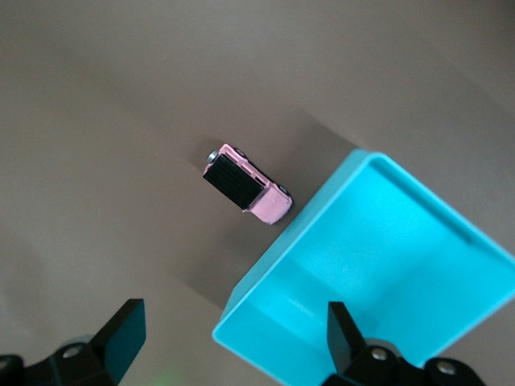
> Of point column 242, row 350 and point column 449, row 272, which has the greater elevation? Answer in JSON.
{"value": "point column 242, row 350"}
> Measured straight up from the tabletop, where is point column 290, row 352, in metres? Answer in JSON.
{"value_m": 0.043}
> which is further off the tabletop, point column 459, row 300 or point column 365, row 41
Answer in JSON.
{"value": "point column 459, row 300"}
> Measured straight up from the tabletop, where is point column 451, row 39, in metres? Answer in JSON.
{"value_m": 0.000}
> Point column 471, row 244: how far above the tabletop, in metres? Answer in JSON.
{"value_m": 0.017}
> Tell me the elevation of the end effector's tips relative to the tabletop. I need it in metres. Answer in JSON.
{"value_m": 0.291}
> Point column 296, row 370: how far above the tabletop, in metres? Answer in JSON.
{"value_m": 0.068}
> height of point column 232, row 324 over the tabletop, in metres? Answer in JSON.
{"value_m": 0.063}
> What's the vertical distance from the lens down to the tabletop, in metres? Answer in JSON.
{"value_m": 0.428}
